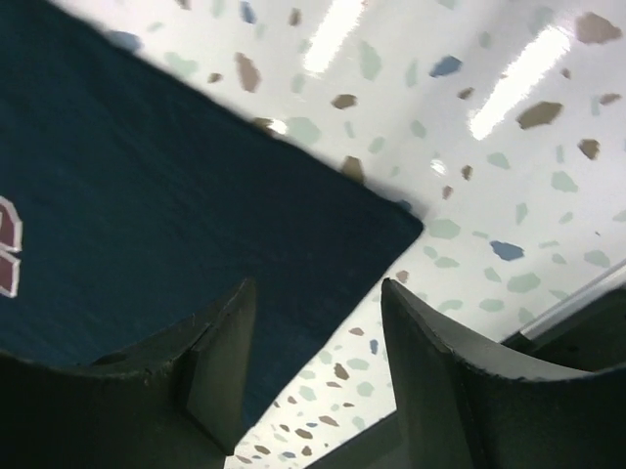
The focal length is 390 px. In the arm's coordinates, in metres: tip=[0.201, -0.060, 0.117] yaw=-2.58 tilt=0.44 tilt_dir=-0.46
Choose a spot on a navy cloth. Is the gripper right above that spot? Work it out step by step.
Navy cloth: at (153, 199)
Spot straight below the gripper: (361, 184)
Gap right in the picture ≈ -0.159 m
Gap up in the picture ≈ -0.026 m
Picture right, in the arm's axes = (cos(yaw), sin(yaw)) = (cos(-2.58), sin(-2.58)) = (-0.846, -0.533)
Picture up, in the arm's axes = (-sin(yaw), cos(yaw)) = (0.533, -0.846)
Move = gap right × picture right + gap up × picture up = -0.159 × (-0.846, -0.533) + (-0.026) × (0.533, -0.846) = (0.121, 0.107) m
Goal = tip + move = (0.201, -0.060) + (0.121, 0.107) = (0.322, 0.047) m
Distance to move = √(0.121² + 0.107²) = 0.162 m
Lined up (within 0.02 m)? 0.162 ≥ 0.02, so no
